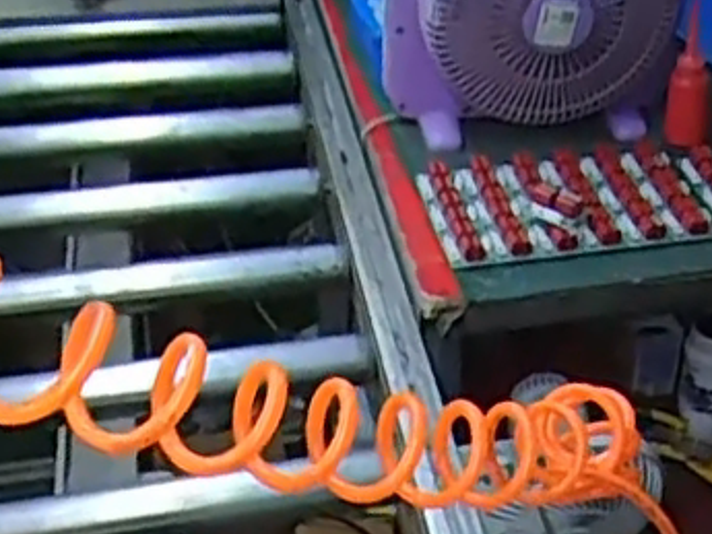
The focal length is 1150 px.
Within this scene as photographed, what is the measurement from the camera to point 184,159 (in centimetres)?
138.7

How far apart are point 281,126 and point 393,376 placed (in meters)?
0.485

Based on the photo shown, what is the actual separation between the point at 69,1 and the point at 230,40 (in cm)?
21.6

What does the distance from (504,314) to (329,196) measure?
0.953ft

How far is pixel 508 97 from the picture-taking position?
1180 millimetres

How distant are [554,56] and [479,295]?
0.286 meters

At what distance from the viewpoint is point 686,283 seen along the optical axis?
3.464 ft

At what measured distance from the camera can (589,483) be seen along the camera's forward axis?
64.5 centimetres

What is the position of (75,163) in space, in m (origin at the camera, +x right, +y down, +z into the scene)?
(-0.330, -0.120, 1.426)

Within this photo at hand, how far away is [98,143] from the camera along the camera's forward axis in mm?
1374

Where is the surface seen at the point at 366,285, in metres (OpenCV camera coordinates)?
(0.011, 0.018, 1.100)

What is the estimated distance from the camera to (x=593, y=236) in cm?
107.0

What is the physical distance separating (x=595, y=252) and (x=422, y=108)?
28.2 centimetres

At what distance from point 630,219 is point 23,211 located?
620 mm

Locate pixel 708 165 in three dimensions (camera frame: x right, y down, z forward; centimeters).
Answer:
(35.5, -10.2, 113.3)

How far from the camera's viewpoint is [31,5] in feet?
5.335

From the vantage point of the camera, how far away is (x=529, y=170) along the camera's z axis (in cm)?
114.7

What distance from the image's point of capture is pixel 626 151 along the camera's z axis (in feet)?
3.915
